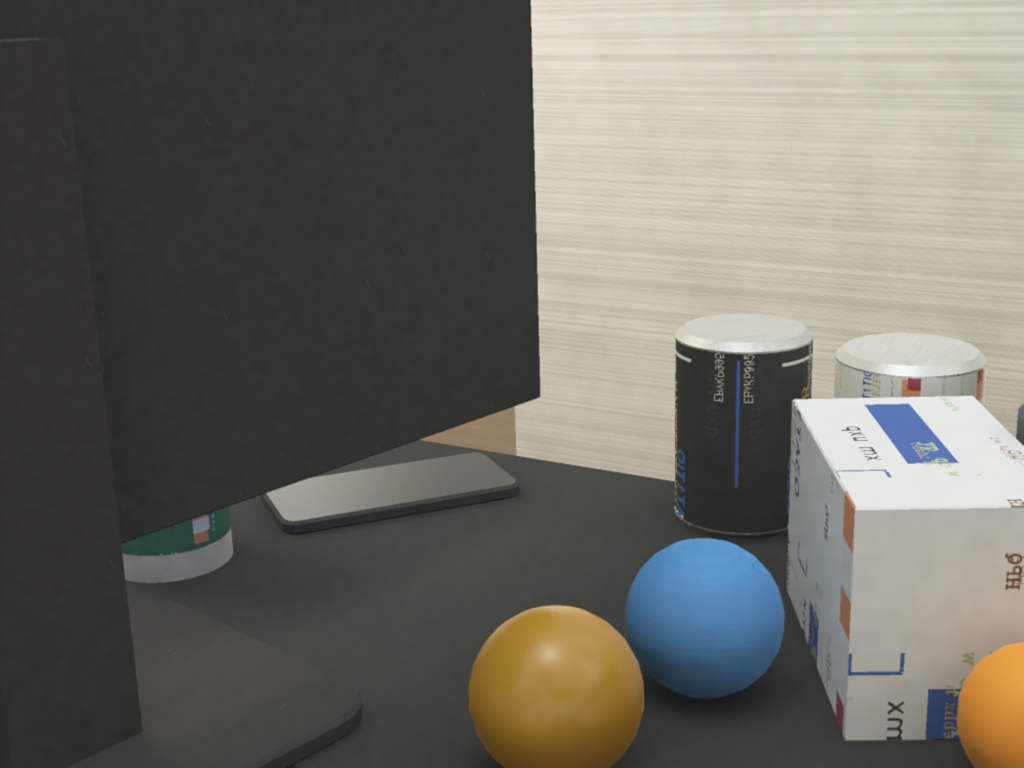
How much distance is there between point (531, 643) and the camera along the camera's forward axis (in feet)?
1.67

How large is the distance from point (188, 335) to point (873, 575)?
0.29 metres

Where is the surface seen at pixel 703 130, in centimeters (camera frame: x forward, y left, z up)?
(112.6, -15.5, 20.5)

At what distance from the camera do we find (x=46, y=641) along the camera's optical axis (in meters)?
0.52

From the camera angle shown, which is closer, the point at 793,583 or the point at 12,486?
the point at 12,486

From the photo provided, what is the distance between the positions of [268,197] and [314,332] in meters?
0.07

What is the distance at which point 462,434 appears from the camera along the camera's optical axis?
3401 millimetres

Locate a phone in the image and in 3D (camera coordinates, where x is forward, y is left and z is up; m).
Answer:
(388, 493), at (0.817, 0.072, -0.064)

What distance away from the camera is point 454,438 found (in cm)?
337.3

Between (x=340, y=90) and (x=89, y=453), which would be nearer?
(x=89, y=453)

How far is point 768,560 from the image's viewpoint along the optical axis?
0.73 metres

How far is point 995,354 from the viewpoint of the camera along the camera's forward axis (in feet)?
3.46

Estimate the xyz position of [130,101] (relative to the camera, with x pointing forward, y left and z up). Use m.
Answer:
(0.536, 0.147, 0.109)

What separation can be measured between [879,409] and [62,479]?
361mm

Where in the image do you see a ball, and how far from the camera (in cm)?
(704, 618), 55.7 cm

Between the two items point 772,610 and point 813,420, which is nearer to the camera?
point 772,610

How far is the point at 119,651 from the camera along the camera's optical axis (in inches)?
21.38

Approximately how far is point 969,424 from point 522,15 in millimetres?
290

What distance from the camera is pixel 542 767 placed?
505mm
